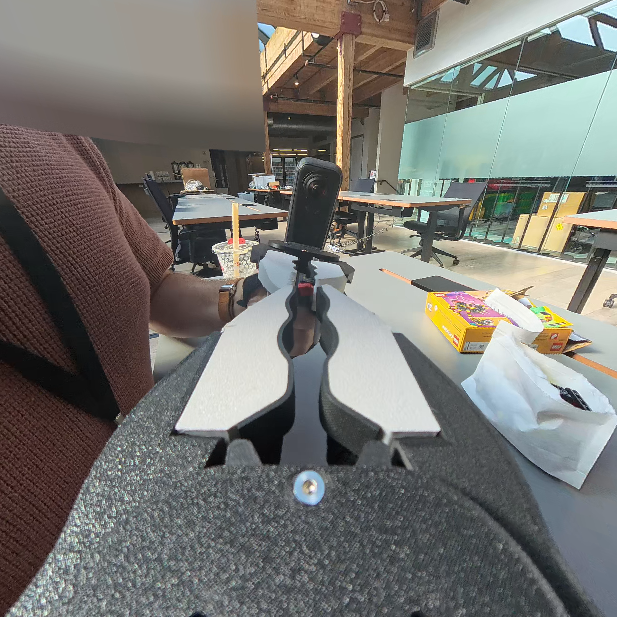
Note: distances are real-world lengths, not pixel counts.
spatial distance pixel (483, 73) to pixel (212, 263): 4.41m
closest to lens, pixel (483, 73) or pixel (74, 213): pixel (74, 213)
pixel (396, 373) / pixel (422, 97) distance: 5.94m
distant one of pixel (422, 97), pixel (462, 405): pixel (422, 97)
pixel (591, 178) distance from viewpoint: 2.81m
